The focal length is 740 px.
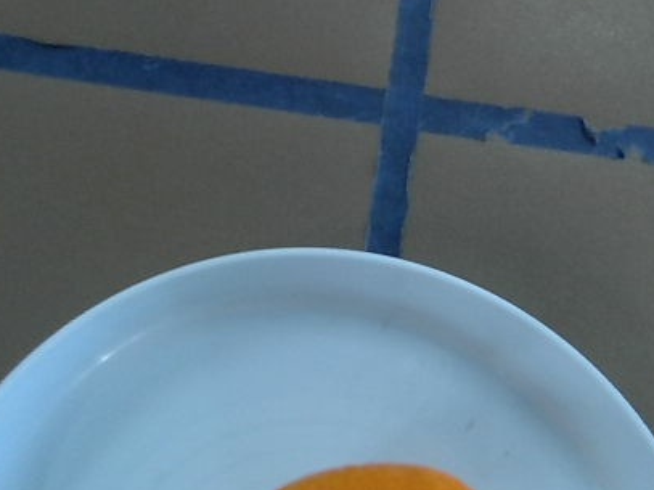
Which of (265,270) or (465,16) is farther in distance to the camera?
(465,16)

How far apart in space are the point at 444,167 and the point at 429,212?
1.3 cm

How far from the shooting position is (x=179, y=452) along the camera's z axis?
0.609 feet

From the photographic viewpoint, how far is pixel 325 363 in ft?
0.61

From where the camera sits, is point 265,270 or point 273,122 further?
point 273,122

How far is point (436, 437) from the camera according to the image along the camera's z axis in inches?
7.32

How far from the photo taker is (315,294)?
18.1cm

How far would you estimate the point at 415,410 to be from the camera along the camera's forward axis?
0.611ft

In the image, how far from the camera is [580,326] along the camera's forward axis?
19.2 cm

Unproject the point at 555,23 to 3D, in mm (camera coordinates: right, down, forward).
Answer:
(61, -59, 199)

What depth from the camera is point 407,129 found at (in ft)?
0.65

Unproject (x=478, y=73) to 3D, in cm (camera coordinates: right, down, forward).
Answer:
(4.0, -4.6, 19.8)

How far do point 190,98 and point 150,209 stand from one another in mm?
32

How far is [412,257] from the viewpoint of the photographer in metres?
0.19

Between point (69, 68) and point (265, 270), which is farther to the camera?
point (69, 68)

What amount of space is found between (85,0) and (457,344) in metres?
0.13

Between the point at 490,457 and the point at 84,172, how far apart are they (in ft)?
0.42

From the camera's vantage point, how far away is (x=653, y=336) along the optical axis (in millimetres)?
192

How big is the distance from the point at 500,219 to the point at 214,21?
9.3 centimetres

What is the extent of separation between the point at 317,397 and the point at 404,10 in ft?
0.34

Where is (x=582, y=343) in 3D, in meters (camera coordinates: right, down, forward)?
(0.066, 0.025, 0.192)
